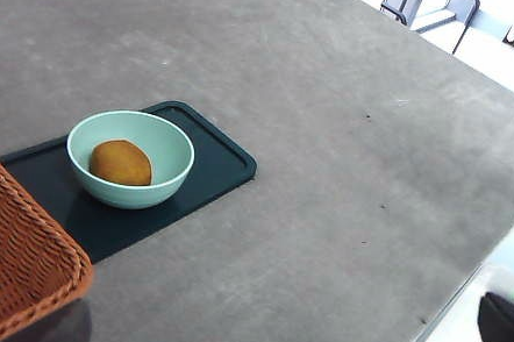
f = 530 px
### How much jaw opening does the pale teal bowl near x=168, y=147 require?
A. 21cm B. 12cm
B

